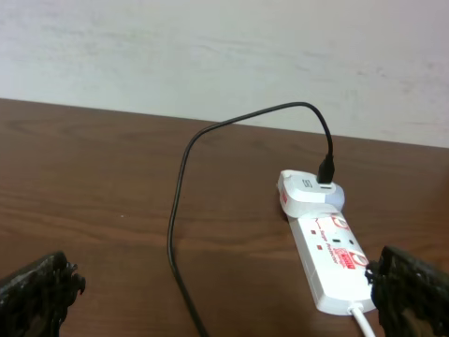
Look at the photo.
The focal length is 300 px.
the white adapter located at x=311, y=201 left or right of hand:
right
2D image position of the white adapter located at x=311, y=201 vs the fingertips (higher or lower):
higher
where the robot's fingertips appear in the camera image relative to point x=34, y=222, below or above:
below
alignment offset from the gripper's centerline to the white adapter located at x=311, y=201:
10.4cm right, 10.5cm down
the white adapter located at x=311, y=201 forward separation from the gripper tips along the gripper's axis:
22.1cm
